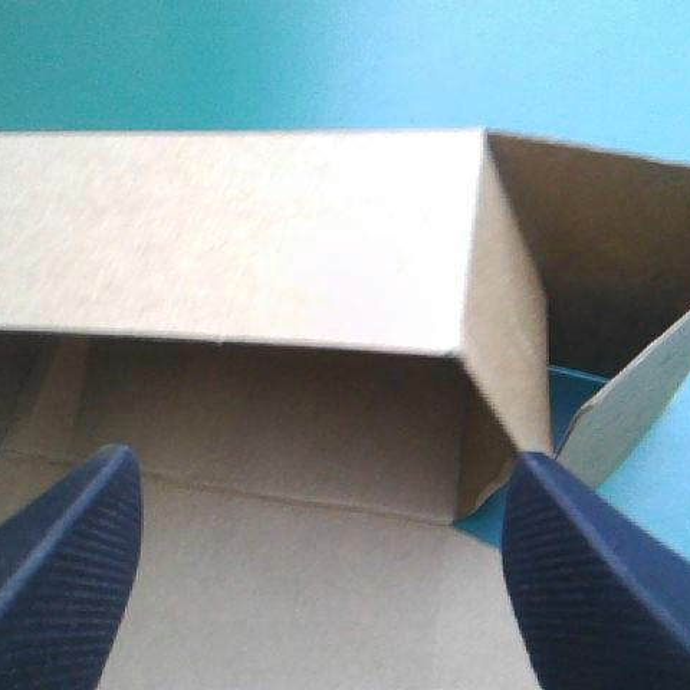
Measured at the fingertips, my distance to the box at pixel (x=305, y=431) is 28 centimeters.
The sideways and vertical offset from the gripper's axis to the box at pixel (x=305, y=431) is 1 centimeter left and 13 centimeters down.
